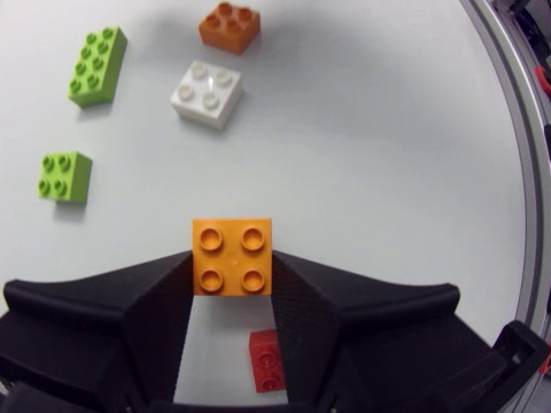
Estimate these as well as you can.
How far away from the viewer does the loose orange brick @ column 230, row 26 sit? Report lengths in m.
Close to 0.137 m.

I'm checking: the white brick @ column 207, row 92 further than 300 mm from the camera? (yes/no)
no

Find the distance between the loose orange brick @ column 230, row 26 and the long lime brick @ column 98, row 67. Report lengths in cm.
Roughly 9.5 cm in a straight line.

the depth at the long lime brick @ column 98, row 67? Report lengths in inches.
I'd say 5.0 in.

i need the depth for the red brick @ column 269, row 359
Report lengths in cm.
About 11.5 cm from the camera.

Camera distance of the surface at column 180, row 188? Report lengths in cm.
I'd estimate 14.1 cm.

